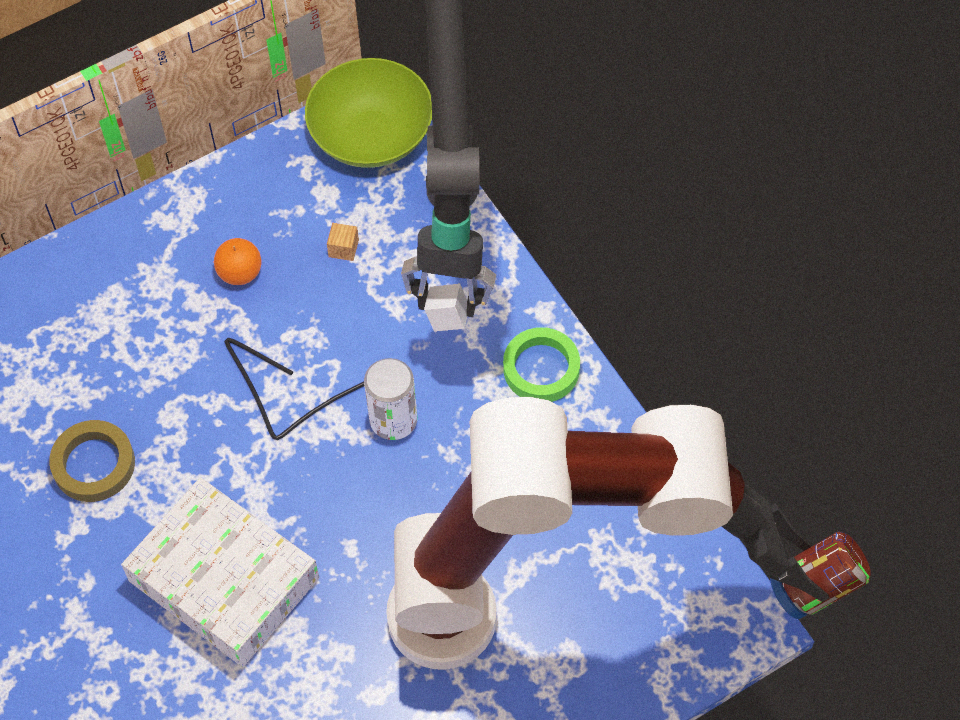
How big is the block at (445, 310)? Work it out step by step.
Actual size ≈ 5.8 cm
Edge pixels: (445, 285), (445, 329)
Size in pixels = 329 − 285 = 44 px
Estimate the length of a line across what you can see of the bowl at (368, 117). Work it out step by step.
Actual size ≈ 16.8 cm
Edge pixels: (368, 58), (368, 167)
Size in pixels = 167 − 58 = 109 px
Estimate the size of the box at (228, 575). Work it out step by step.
Actual size ≈ 20.7 cm
Edge pixels: (159, 523), (284, 617)
Size in pixels = √((284 − 159)² + (617 − 523)²) = 156 px
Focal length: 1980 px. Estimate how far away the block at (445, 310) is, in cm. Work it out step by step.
Distance = focal length × actual size / size in pixels = 1980 × 5.8 / 44 = 261.0 cm
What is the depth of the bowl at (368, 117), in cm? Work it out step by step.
Distance = focal length × actual size / size in pixels = 1980 × 16.8 / 109 = 305.2 cm
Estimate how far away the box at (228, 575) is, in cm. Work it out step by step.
Distance = focal length × actual size / size in pixels = 1980 × 20.7 / 156 = 262.7 cm
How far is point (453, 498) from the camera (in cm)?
228.1
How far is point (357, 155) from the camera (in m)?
2.93
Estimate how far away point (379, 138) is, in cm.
294.4
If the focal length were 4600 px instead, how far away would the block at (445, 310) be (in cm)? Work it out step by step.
Distance = focal length × actual size / size in pixels = 4600 × 5.8 / 44 = 606.4 cm
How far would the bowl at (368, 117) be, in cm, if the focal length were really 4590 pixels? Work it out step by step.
Distance = focal length × actual size / size in pixels = 4590 × 16.8 / 109 = 707.4 cm
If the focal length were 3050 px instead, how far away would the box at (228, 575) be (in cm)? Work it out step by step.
Distance = focal length × actual size / size in pixels = 3050 × 20.7 / 156 = 404.7 cm
